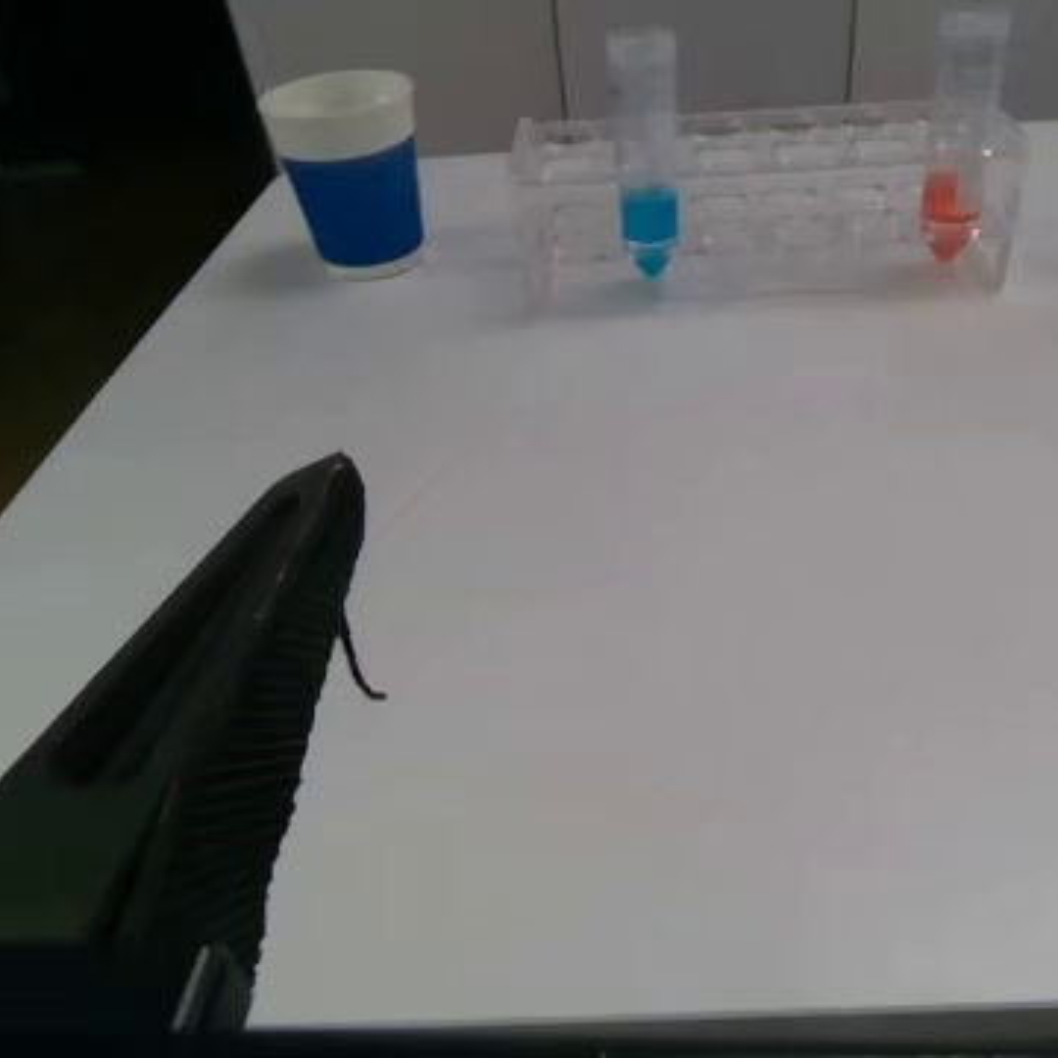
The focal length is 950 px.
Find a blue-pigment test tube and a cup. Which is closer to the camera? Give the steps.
Blue-pigment test tube: pixel (642, 48), depth ≈ 41.4 cm
Cup: pixel (342, 119), depth ≈ 45.7 cm
Depths: 41.4 < 45.7
Closer: blue-pigment test tube
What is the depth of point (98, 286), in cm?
234.6
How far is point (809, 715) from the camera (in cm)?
27.8
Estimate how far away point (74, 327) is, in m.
2.19
